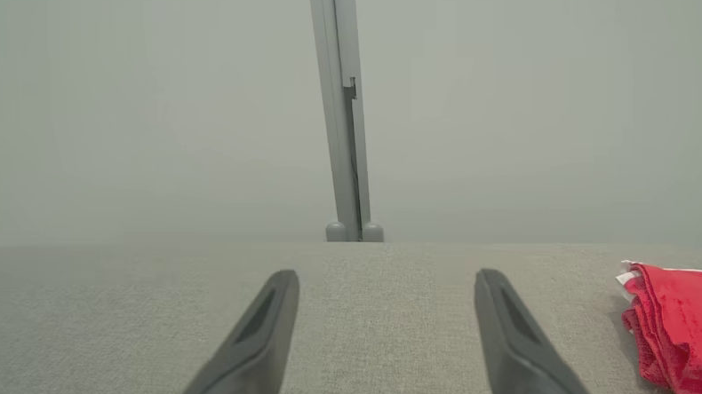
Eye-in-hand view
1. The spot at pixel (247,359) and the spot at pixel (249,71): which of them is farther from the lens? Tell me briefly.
the spot at pixel (249,71)
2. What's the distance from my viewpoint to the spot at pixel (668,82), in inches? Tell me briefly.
The camera is 25.6 inches from the spot at pixel (668,82).
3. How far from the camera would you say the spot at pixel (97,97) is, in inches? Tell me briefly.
That's 33.0 inches.
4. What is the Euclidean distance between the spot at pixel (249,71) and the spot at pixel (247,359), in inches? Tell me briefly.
Just about 29.5 inches.
